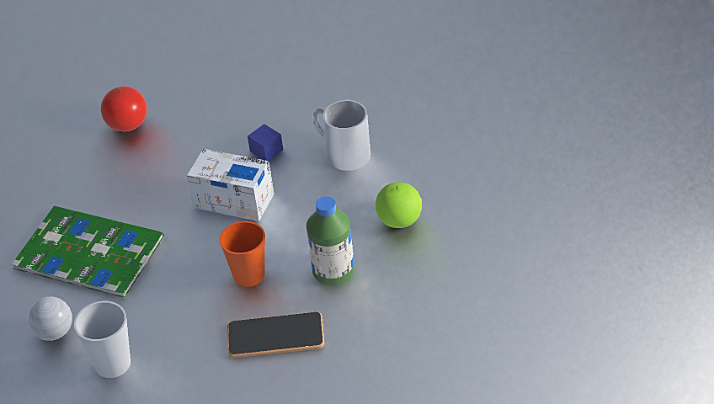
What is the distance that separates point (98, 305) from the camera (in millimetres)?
2205

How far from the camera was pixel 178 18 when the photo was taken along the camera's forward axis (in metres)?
2.84

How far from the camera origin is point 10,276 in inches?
94.16

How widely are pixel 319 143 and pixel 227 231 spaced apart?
1.043 feet

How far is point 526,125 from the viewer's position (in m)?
2.56

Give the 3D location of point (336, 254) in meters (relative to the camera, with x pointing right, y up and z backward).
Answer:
(-0.031, -0.080, -2.284)

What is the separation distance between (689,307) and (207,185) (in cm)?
78.3

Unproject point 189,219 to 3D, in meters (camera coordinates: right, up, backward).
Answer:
(-0.274, -0.028, -2.455)

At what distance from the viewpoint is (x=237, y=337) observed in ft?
7.40

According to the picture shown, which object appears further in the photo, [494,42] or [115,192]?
[494,42]

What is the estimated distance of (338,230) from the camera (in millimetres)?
2260

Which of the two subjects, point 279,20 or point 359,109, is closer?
point 359,109

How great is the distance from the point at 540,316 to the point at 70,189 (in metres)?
0.83

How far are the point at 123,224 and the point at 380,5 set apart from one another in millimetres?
702

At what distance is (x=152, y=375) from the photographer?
2.23m

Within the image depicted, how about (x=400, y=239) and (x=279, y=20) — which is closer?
(x=400, y=239)

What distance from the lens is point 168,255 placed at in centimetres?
240.0
